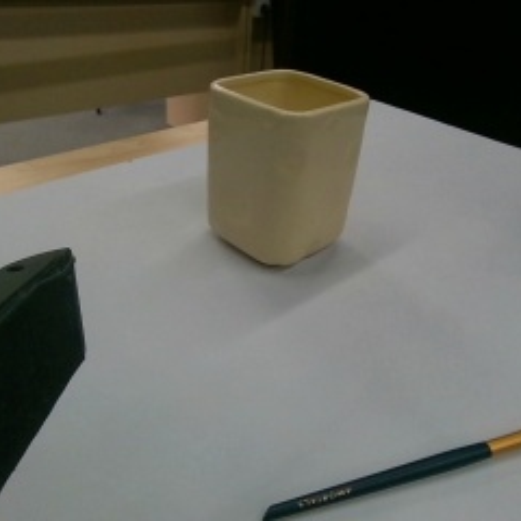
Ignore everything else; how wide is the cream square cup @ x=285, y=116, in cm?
10.0 cm
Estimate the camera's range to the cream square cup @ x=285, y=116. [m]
0.264 m
